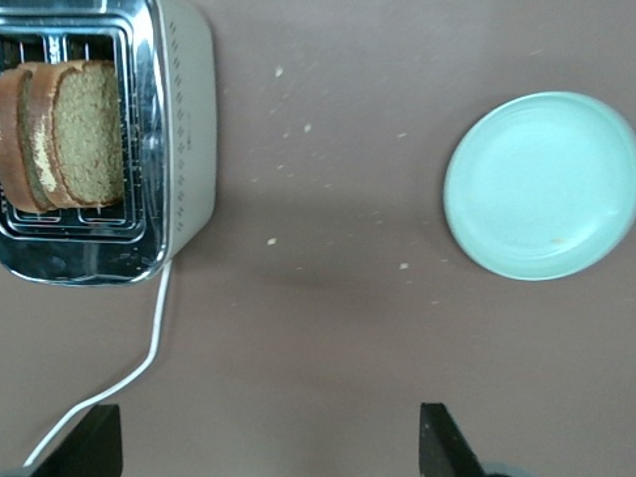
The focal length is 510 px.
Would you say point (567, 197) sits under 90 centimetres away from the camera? Yes.
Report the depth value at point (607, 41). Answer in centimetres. 51.1
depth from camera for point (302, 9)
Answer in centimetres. 51.0
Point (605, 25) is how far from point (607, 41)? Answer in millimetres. 16
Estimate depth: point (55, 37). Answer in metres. 0.350
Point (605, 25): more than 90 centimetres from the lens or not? No.
